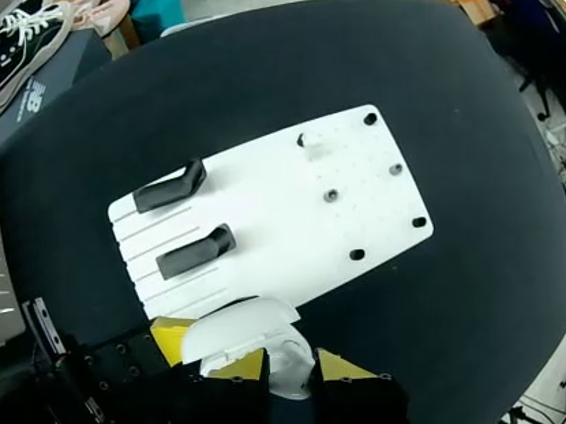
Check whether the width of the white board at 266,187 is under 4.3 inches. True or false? False.
